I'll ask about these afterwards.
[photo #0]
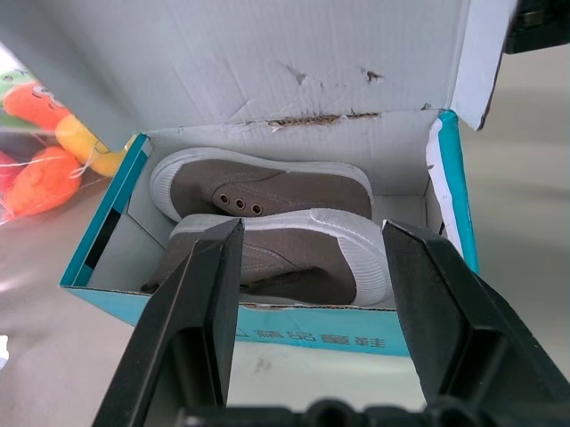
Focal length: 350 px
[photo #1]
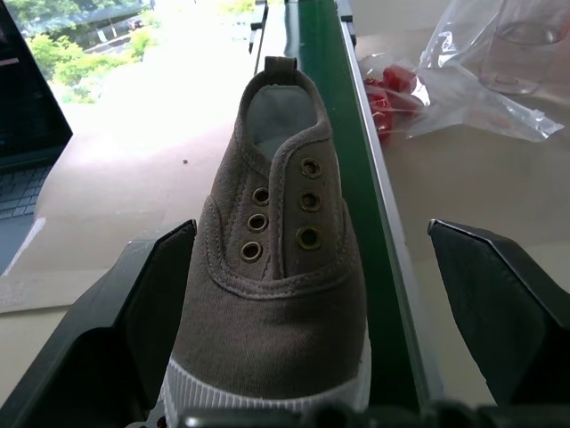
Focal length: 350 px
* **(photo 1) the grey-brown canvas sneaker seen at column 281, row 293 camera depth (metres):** 0.106
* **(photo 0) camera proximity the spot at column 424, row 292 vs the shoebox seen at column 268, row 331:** spot at column 424, row 292
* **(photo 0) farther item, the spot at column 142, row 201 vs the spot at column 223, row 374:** spot at column 142, row 201
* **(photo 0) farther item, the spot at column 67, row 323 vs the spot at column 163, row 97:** spot at column 67, row 323
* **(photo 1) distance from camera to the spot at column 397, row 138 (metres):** 0.314
